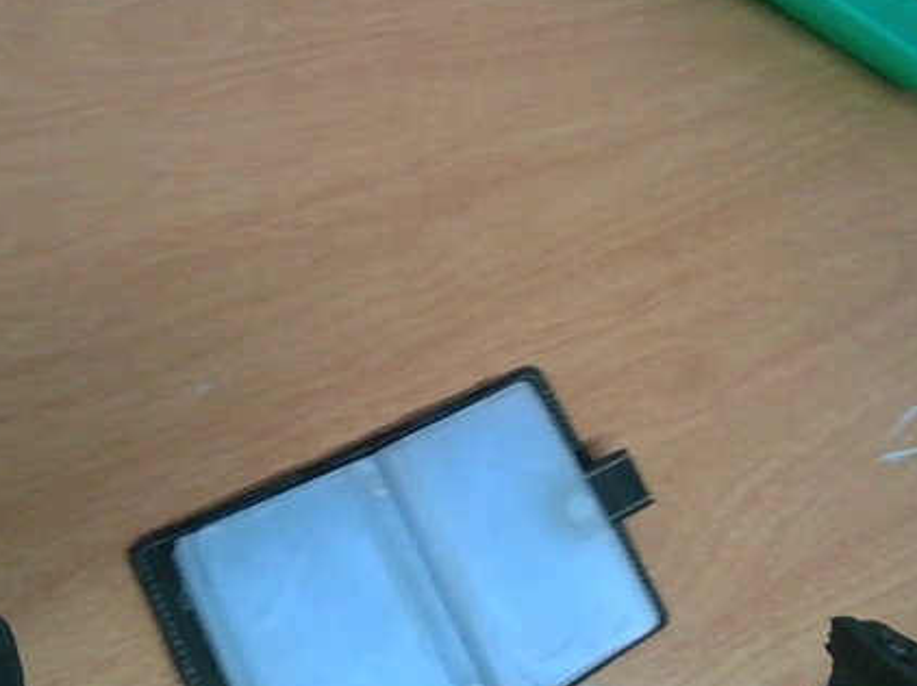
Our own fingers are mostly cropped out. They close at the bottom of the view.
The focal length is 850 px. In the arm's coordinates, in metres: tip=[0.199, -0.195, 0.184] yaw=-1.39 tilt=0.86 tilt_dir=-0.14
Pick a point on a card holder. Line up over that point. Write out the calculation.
Card holder: at (366, 611)
Going straight down, the gripper lands at: (214, 668)
Error right in the image ≈ 0.045 m
Error up in the image ≈ 0.017 m
Image right, in the arm's axes = (cos(yaw), sin(yaw)) = (cos(-1.39), sin(-1.39)) = (0.180, -0.984)
Image up, in the arm's axes = (-sin(yaw), cos(yaw)) = (0.984, 0.180)
Move = error right × image right + error up × image up = 0.045 × (0.180, -0.984) + 0.017 × (0.984, 0.180) = (0.025, -0.041) m
Goal = tip + move = (0.199, -0.195) + (0.025, -0.041) = (0.224, -0.236) m
Length of the move = √(0.025² + (-0.041)²) = 0.048 m
Lined up before the move (within 0.02 m)? 0.048 ≥ 0.02, so no
